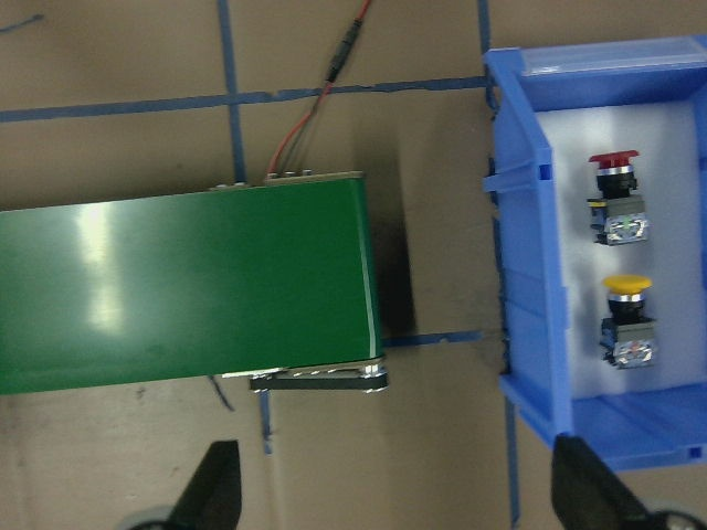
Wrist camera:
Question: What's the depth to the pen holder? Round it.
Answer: Not in the image.

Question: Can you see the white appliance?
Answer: No.

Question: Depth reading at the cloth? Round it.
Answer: No cloth in view.

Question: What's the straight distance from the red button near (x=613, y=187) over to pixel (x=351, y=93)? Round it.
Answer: 0.24 metres.

